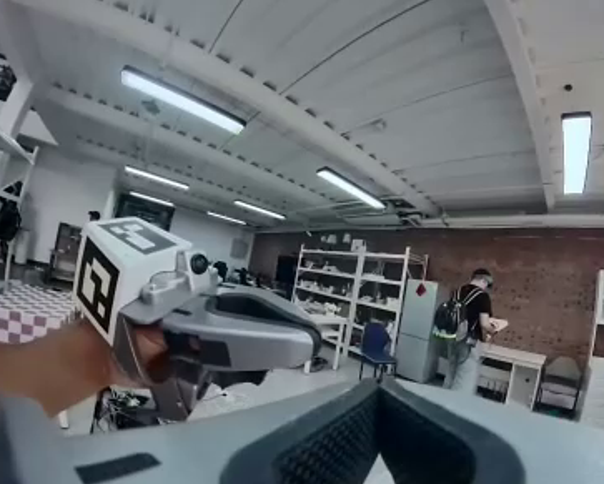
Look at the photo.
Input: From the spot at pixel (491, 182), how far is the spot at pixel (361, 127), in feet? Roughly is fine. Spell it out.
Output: Six feet
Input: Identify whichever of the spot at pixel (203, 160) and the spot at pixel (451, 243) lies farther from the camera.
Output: The spot at pixel (203, 160)
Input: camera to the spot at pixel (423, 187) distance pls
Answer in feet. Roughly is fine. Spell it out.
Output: Eleven feet
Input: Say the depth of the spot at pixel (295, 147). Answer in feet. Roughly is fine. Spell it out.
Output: Eleven feet
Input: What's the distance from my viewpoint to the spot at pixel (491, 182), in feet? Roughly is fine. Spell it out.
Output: Eight feet
